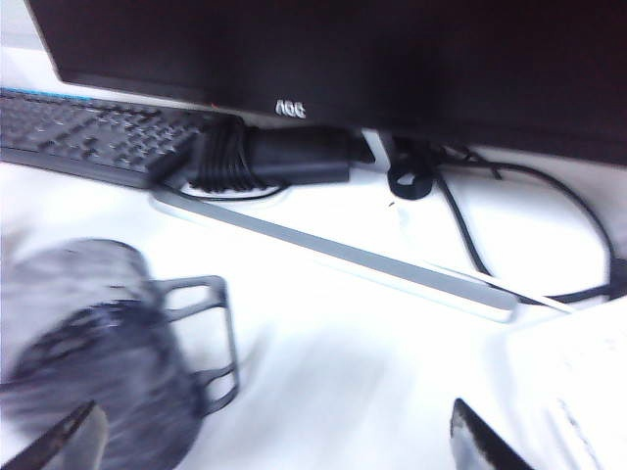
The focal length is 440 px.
**Tell me whether the monitor near [525, 75] is left or right of the dark keyboard near [127, 144] in the image.
A) left
B) right**
B

**Is the dark keyboard near [127, 144] closer to the camera or farther from it than the monitor near [525, 75]?
A) farther
B) closer**
A

